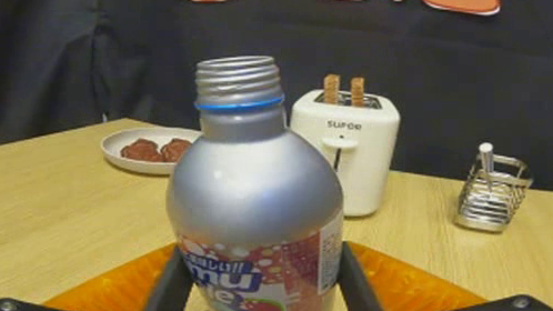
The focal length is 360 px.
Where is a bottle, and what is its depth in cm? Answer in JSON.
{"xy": [255, 211], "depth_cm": 10.4}
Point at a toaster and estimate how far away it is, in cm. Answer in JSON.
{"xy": [355, 148], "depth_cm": 38.8}
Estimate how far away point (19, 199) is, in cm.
37.2
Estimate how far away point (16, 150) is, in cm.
54.2
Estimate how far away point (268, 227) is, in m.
0.104
